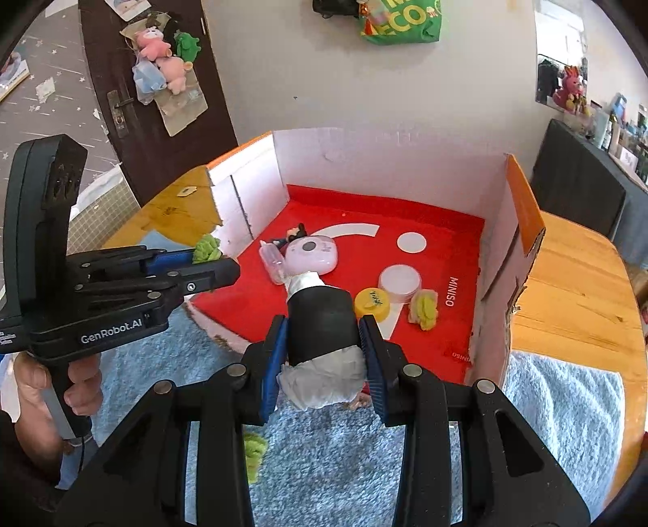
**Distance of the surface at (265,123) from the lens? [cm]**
137 cm

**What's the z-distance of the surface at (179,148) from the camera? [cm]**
116 cm

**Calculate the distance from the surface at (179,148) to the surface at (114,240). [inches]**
40 in

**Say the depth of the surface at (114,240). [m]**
0.41 m

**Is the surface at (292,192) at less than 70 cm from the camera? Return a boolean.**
true

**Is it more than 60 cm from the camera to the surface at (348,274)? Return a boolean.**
false

